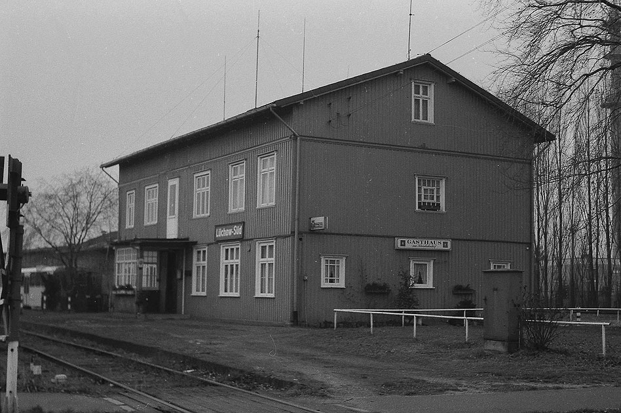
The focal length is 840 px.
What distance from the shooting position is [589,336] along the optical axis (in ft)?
68.6

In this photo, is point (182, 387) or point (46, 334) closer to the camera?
point (182, 387)

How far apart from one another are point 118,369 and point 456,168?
1764cm

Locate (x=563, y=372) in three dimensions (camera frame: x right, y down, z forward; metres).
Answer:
(4.33, 2.84, 14.30)

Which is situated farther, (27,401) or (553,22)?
(553,22)

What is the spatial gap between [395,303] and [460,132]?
22.9 ft

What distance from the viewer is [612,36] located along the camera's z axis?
64.0 ft

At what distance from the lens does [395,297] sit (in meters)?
28.9

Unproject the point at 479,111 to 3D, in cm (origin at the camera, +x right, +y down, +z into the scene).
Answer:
(631, -354, 3125)

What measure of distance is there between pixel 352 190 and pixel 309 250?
2645 millimetres

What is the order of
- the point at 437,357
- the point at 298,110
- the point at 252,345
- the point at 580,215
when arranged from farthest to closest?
1. the point at 580,215
2. the point at 298,110
3. the point at 252,345
4. the point at 437,357

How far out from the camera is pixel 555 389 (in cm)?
1264

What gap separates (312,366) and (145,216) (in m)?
25.6

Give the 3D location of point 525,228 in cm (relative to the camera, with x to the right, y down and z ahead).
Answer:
(823, 84, 3206)

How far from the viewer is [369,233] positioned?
28.9 metres

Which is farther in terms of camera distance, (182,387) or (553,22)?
(553,22)

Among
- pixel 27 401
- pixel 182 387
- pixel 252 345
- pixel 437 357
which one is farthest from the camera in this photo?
pixel 252 345

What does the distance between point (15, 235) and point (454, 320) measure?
20970 millimetres

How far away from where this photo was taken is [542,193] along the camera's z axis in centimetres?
4591

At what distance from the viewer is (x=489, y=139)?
31.4 metres

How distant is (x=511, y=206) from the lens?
3184 cm

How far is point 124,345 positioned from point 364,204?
35.4 feet

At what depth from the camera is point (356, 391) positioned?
1303 centimetres
